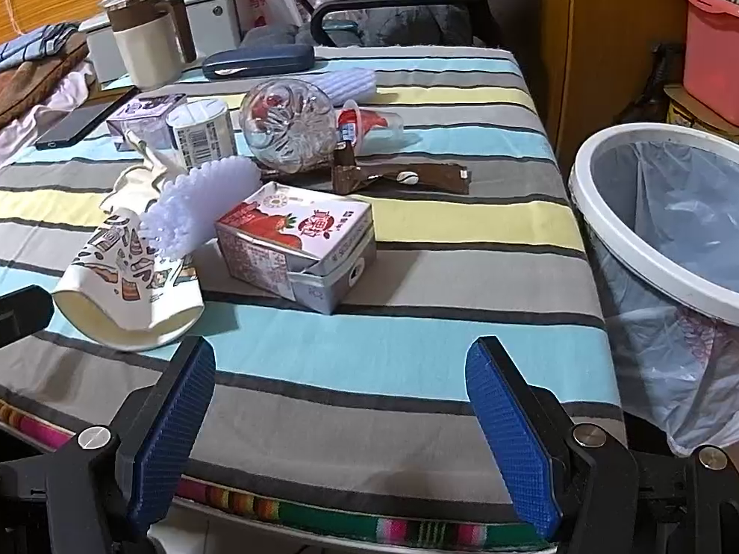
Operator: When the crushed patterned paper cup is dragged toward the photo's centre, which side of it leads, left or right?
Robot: right
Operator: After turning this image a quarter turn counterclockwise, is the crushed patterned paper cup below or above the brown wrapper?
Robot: below
